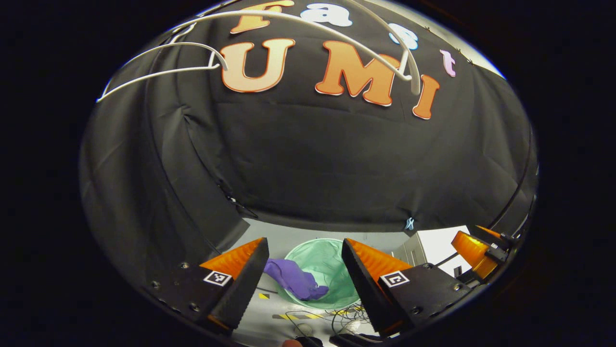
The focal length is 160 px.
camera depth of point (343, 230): 122.9 centimetres
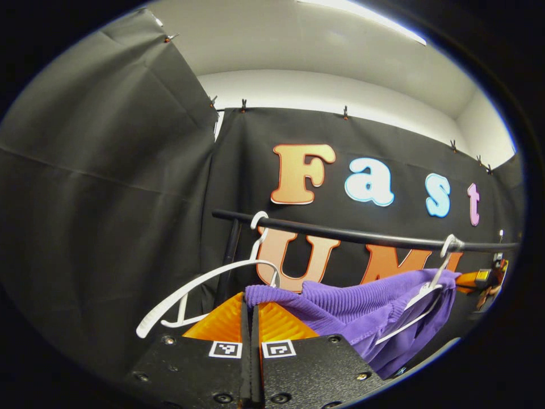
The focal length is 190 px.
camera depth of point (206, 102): 73.8 centimetres
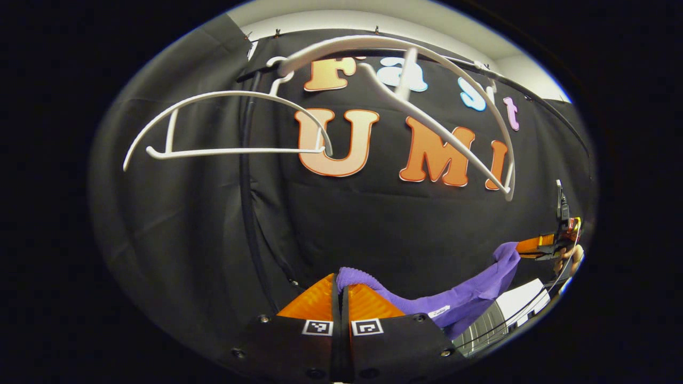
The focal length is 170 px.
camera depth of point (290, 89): 57.0 centimetres
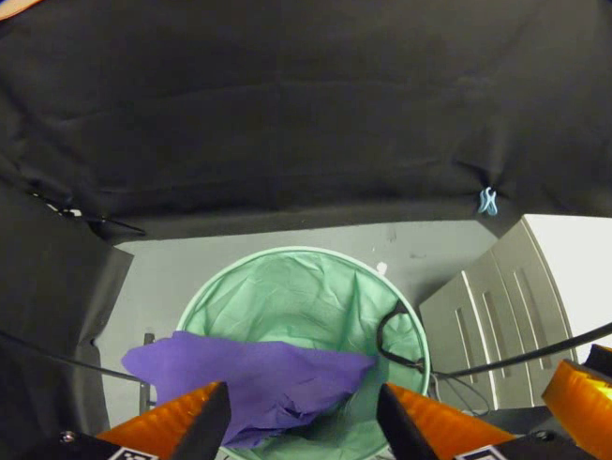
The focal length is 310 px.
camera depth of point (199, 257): 102.2 centimetres
